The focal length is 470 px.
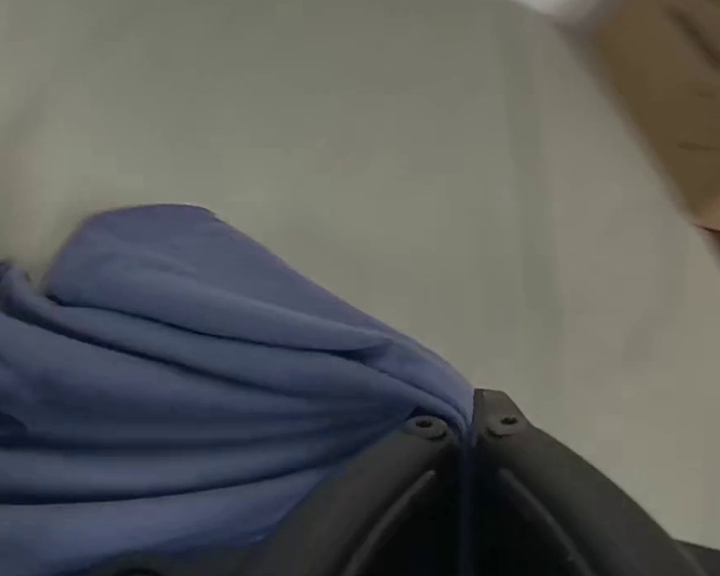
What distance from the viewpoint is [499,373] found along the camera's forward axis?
1.199 ft

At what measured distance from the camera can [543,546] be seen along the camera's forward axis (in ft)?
0.226

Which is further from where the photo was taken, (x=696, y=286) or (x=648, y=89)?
(x=648, y=89)

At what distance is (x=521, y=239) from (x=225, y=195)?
11.22 inches

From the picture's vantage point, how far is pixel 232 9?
467mm

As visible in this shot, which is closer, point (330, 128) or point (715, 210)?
point (330, 128)

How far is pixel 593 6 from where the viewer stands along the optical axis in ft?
2.840

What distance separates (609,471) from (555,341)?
128 mm

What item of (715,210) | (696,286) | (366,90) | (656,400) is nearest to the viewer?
(656,400)

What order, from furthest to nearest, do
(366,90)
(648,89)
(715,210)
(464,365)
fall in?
(648,89)
(715,210)
(366,90)
(464,365)

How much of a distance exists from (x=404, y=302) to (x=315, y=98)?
226 millimetres

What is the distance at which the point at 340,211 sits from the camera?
38.8 cm

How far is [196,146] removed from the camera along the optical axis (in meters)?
0.363

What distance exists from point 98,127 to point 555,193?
0.485 meters

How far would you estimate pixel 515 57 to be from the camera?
68.5 centimetres

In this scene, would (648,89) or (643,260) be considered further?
(648,89)

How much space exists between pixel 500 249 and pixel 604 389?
0.551 ft

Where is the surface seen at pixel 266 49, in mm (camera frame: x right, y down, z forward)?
(-108, -244, 454)

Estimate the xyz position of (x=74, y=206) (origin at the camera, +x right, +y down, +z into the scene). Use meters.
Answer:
(-0.205, -0.048, 0.300)

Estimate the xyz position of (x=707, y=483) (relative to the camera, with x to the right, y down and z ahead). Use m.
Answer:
(0.340, 0.224, 0.379)

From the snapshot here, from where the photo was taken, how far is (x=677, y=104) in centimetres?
68.2

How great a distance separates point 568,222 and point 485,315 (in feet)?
0.654

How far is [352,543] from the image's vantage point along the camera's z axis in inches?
2.68
